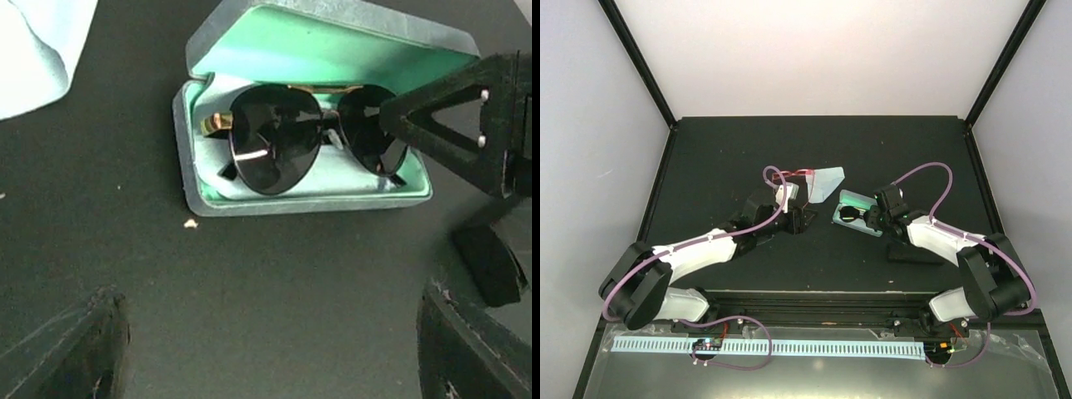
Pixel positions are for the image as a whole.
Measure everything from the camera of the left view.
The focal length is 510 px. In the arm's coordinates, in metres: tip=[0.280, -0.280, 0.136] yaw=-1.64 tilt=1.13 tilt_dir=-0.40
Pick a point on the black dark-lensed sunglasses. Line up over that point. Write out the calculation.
Black dark-lensed sunglasses: at (271, 146)
Spot straight below the gripper: (83, 384)
Gap right in the picture: about 0.063 m
Gap up in the picture: about 0.112 m
Picture right, in the arm's axes = (cos(yaw), sin(yaw)) = (cos(-1.64), sin(-1.64)) = (-0.069, -0.998)
Picture up, in the arm's axes = (-sin(yaw), cos(yaw)) = (0.998, -0.069)
Move = gap right * picture right + gap up * picture up = 0.063 * (-0.069, -0.998) + 0.112 * (0.998, -0.069) = (0.107, -0.071) m
Target = tip + move = (0.280, -0.280) + (0.107, -0.071) = (0.387, -0.351) m
Length of the move = sqrt(0.107^2 + (-0.071)^2) = 0.128 m
Lined up before the move (within 0.02 m)? 0.128 >= 0.02, so no
